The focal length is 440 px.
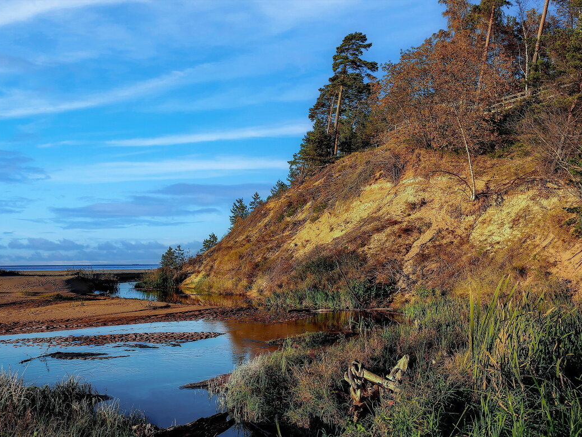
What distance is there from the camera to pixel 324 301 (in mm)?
23499

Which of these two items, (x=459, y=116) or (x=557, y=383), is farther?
(x=459, y=116)

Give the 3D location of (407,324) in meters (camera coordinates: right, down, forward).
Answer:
(3.31, 2.99, 12.44)

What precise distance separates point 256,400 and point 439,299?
10.6 m

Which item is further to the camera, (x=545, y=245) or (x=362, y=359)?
(x=545, y=245)

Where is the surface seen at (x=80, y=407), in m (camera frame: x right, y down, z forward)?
(-3.97, 3.57, 8.31)

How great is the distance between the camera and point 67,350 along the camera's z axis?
1424 cm

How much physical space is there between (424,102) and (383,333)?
22.5m

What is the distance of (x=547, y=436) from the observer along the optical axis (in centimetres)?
514

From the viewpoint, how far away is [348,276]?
2423 cm

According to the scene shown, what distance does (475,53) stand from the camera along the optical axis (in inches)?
1240

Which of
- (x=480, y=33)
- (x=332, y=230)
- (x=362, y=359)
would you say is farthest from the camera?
(x=480, y=33)

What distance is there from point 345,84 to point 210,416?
140ft

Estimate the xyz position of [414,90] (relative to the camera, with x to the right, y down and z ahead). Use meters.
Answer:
(8.93, -9.21, 31.73)

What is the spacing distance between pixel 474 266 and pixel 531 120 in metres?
8.65

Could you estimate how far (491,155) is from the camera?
2741 cm

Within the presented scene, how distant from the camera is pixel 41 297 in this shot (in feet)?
103

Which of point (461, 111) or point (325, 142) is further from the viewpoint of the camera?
point (325, 142)

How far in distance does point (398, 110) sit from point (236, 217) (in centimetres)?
2876

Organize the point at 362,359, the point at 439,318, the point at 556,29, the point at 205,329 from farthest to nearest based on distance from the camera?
the point at 556,29 > the point at 205,329 > the point at 439,318 > the point at 362,359

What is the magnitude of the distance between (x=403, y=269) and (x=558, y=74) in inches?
546

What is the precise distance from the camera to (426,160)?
29962 millimetres

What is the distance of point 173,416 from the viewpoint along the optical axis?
874cm
